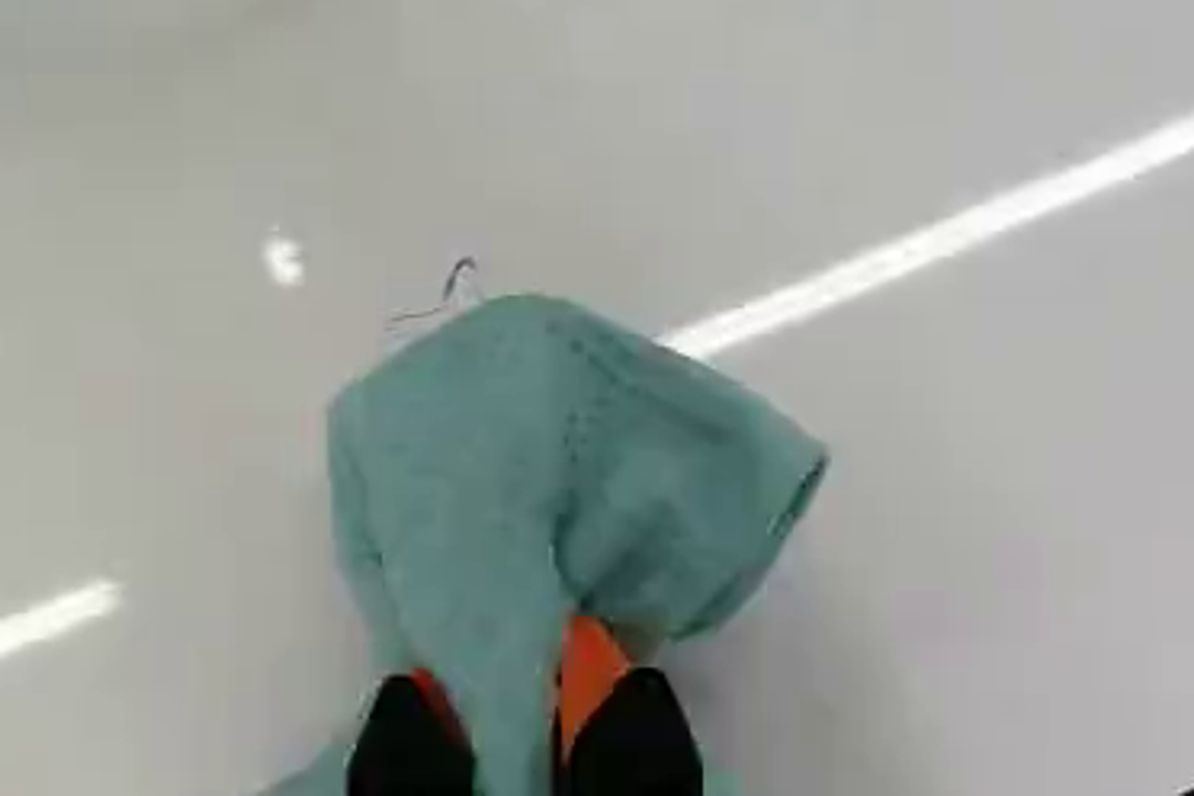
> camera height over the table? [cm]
About 25.6 centimeters.
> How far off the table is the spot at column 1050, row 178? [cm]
About 0.0 centimeters.
